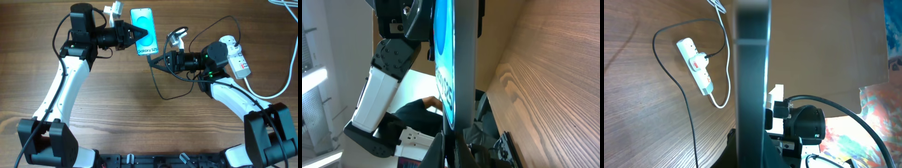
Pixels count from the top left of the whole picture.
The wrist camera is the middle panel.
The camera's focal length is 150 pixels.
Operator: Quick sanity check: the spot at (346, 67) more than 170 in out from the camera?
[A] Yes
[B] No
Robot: B
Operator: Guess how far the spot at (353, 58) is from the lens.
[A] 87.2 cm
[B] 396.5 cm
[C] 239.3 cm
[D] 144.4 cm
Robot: C
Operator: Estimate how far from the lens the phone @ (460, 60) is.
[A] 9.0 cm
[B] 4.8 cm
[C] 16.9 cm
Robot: B
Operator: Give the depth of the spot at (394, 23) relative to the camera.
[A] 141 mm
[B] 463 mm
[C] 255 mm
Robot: A
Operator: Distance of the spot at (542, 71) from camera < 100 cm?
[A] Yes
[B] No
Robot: A
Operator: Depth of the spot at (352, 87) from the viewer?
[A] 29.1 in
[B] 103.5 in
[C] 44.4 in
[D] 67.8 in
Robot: B
